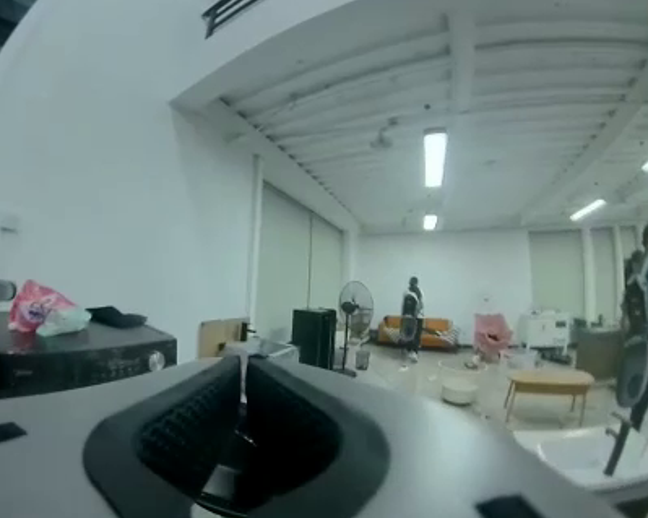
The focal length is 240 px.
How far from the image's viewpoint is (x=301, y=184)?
3.395m

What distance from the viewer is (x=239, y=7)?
1417 millimetres

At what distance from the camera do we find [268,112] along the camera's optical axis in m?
2.059

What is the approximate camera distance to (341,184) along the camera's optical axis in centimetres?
394.4

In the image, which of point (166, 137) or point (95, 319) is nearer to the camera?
point (95, 319)

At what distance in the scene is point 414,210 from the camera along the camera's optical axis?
513.2cm

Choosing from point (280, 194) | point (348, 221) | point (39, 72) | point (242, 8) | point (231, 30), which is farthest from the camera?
point (348, 221)

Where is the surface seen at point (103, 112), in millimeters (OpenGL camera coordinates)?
(-1272, 890, -919)

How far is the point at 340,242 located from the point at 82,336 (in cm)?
554.7

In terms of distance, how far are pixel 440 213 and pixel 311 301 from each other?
3.295m

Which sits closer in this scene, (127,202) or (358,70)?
(127,202)

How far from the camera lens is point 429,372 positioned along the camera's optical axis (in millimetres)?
4033

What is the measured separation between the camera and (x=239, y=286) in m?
2.253

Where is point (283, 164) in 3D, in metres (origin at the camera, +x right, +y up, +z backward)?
(-0.464, 1.167, -2.891)

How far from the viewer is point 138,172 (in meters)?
1.215

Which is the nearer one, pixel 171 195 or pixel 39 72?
pixel 39 72

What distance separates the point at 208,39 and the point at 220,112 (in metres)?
0.640

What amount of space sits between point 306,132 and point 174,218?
5.534 ft

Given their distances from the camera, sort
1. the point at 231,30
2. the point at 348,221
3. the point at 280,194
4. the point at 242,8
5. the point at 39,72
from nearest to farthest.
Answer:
the point at 39,72 < the point at 231,30 < the point at 242,8 < the point at 280,194 < the point at 348,221

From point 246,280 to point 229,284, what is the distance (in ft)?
0.786

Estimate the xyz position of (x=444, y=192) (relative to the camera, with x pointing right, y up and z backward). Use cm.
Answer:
(205.4, 105.9, -410.0)

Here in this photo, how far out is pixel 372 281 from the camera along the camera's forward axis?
6.426 m

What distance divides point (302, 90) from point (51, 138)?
1.885 metres
